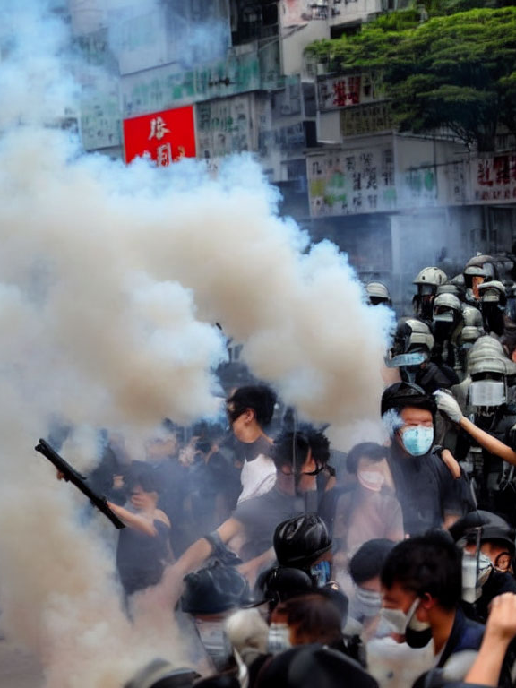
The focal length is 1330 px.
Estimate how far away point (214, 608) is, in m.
4.65
